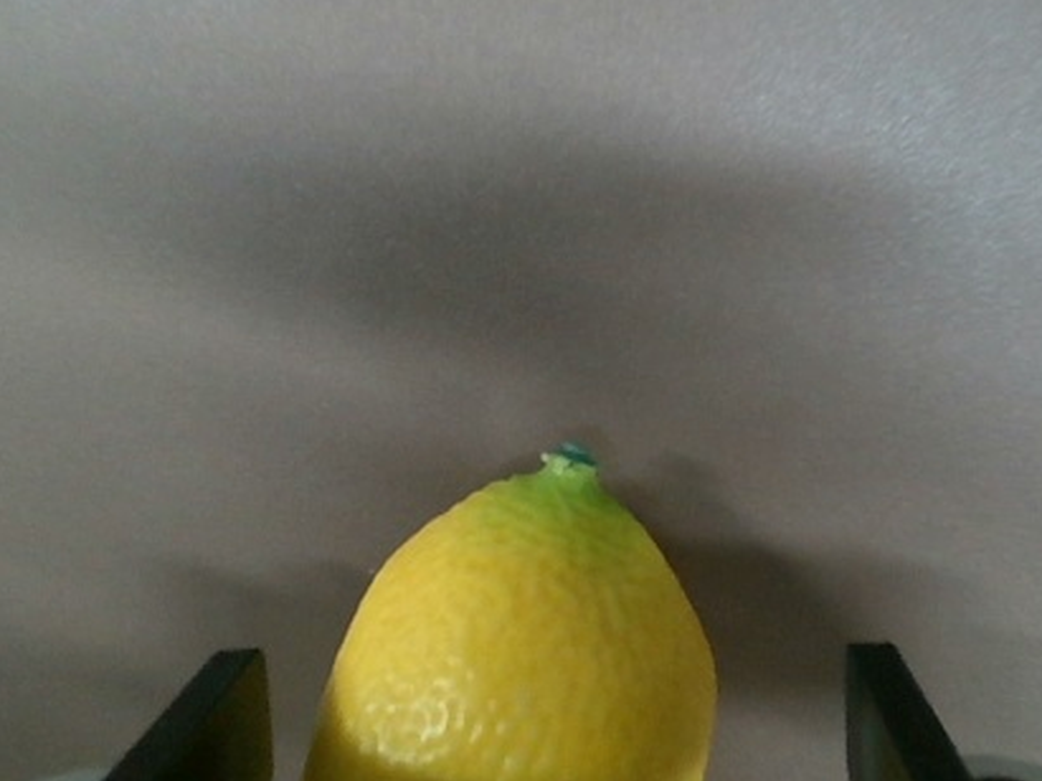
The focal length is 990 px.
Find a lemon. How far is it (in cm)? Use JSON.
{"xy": [508, 754], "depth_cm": 13.0}
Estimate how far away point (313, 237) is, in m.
0.175
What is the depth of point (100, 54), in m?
0.177
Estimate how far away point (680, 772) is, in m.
0.143
